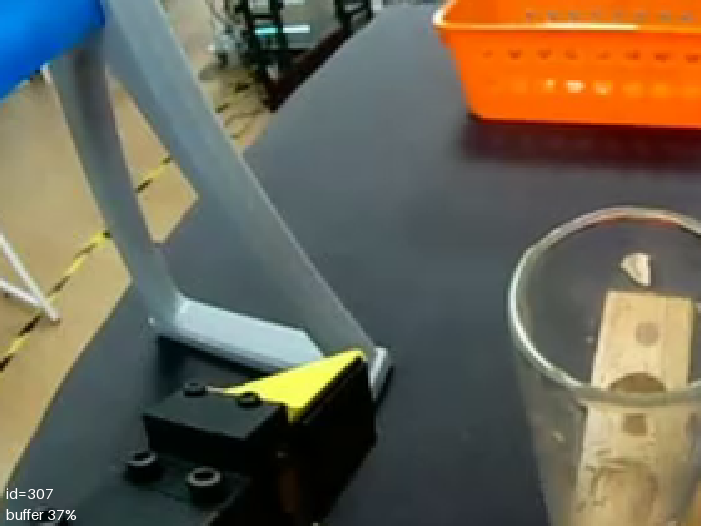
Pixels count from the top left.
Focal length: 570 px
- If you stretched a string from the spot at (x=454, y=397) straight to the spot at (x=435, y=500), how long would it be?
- 55 mm
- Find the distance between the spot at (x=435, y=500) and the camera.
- 241 mm
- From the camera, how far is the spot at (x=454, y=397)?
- 275 mm
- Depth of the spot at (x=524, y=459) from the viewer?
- 240 mm
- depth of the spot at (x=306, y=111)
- 521 mm
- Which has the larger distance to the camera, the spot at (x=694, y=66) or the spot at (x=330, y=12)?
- the spot at (x=330, y=12)
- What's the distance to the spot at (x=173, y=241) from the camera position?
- 434 mm
